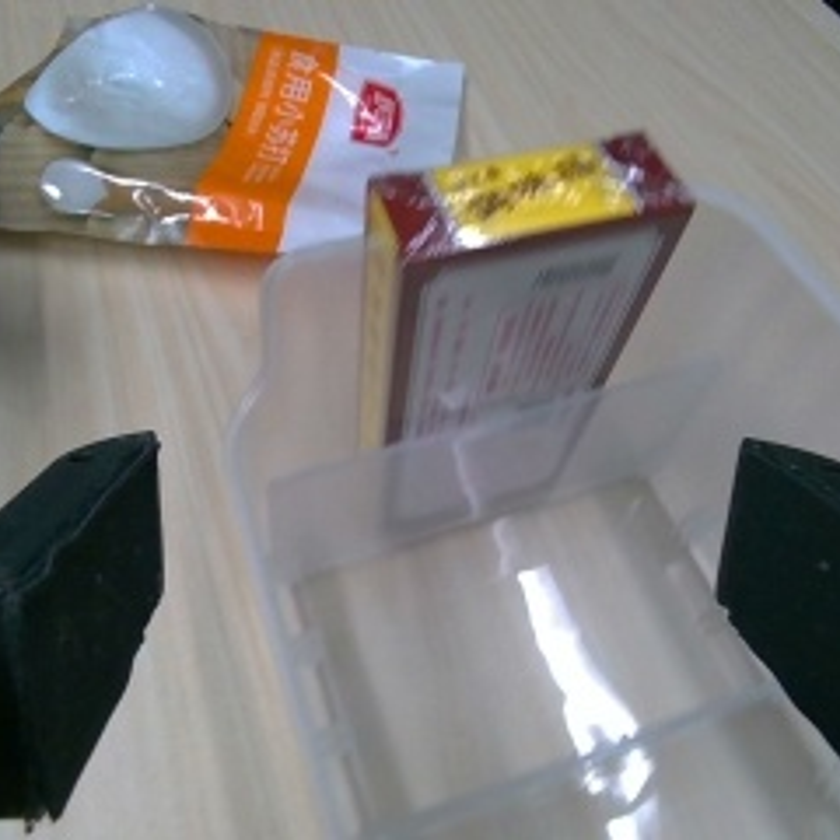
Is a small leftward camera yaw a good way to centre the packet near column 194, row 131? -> Yes
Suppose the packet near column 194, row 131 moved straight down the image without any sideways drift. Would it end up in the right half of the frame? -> No
